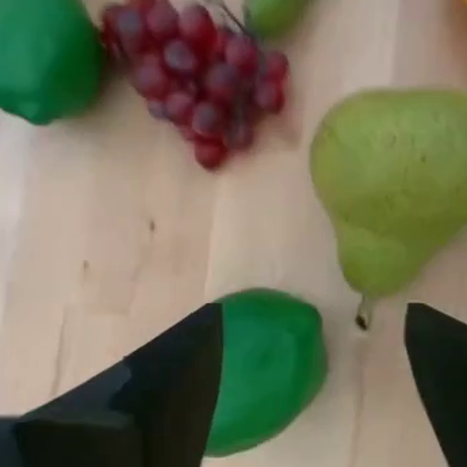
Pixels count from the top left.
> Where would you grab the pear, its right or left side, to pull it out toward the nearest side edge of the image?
Right.
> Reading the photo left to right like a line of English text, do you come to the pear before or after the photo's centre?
After.
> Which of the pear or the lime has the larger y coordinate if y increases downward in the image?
The lime.
